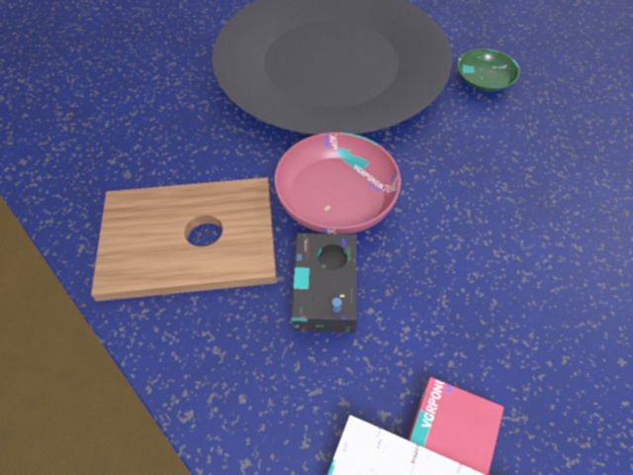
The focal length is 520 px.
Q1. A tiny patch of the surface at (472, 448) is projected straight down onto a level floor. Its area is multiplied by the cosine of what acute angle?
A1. 0°

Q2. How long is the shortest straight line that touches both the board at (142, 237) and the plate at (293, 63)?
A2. 0.058 m

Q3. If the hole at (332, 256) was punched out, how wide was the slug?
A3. 0.024 m

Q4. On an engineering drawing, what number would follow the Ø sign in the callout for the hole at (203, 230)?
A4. 0.033 m

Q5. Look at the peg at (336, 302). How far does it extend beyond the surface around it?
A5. 0.010 m

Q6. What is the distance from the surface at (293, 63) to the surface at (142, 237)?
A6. 0.265 m

